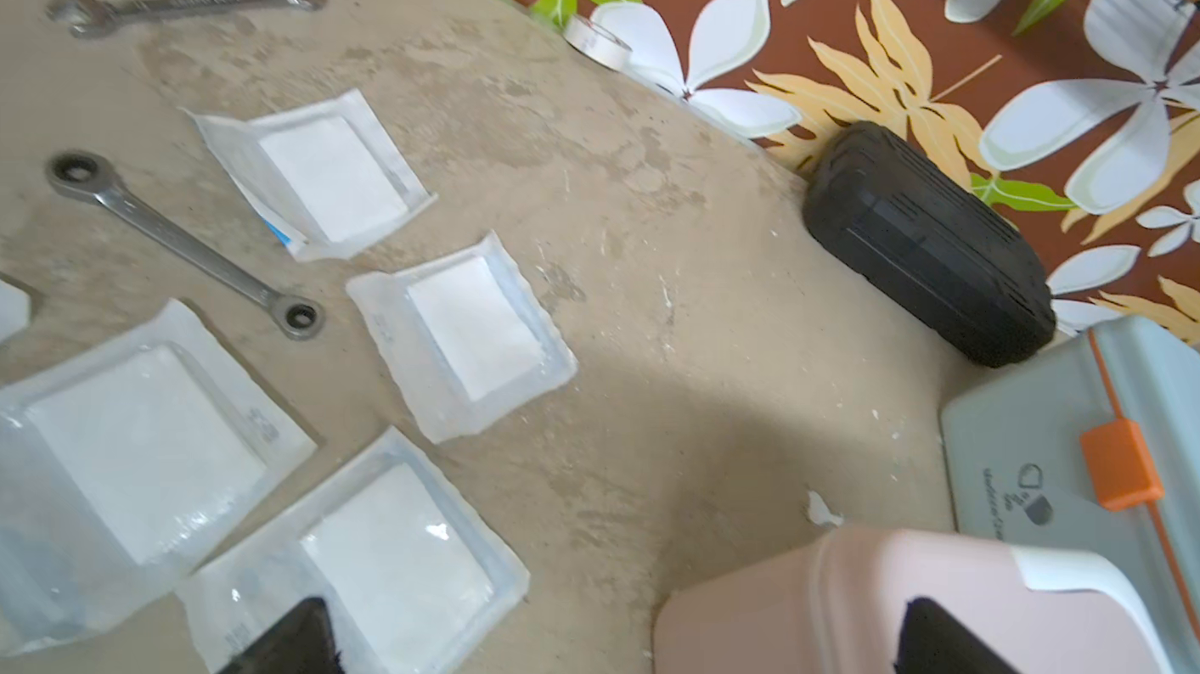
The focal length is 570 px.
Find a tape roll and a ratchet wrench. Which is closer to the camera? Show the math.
Tape roll: at (596, 41), depth ≈ 50.2 cm
Ratchet wrench: at (185, 244), depth ≈ 28.1 cm
Compare the depths: 28.1 < 50.2
Closer to the camera: ratchet wrench
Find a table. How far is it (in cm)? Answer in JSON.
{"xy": [688, 355], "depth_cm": 39.7}
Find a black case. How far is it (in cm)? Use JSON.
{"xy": [928, 256], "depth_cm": 49.7}
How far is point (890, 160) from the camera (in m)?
0.53
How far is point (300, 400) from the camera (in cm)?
27.4
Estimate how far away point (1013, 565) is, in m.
0.21
